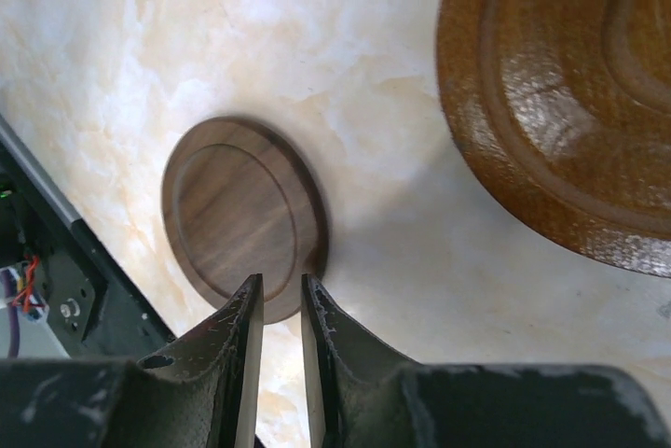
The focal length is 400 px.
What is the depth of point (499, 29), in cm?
9.7
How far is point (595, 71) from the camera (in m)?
0.090
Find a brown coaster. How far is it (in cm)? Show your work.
Pixel: (244, 212)
Edges: (197, 125), (292, 313)
Apparent size = √((292 − 197)² + (313 − 125)²) = 211 px
Real size ≈ 8.8 cm
Depth = focal length × real size / apparent size = 400 × 8.8 / 211 = 16.7 cm
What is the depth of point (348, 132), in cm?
13.6
